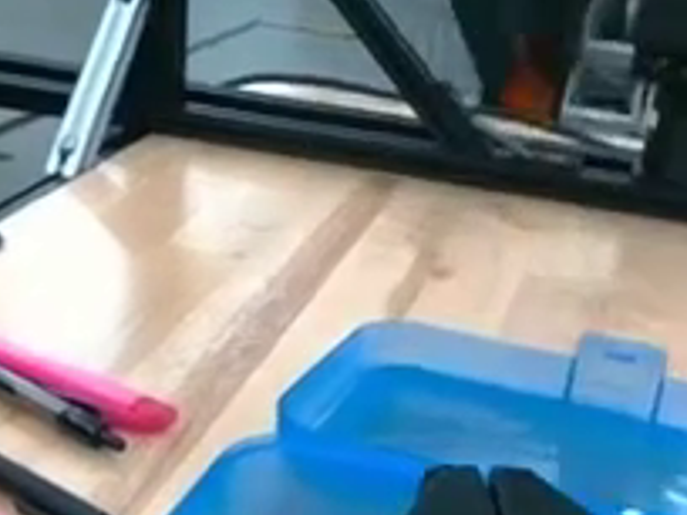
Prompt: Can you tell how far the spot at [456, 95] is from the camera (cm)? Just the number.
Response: 71.3

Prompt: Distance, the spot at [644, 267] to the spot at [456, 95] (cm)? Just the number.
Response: 18.1

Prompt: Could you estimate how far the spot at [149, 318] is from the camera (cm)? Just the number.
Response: 49.9

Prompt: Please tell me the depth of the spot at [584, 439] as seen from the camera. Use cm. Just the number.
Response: 43.3

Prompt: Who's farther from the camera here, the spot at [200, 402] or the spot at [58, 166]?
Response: spot at [58, 166]

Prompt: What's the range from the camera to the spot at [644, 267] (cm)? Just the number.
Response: 60.3

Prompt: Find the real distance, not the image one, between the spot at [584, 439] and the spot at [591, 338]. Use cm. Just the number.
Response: 4.8

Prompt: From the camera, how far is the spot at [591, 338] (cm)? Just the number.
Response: 46.0

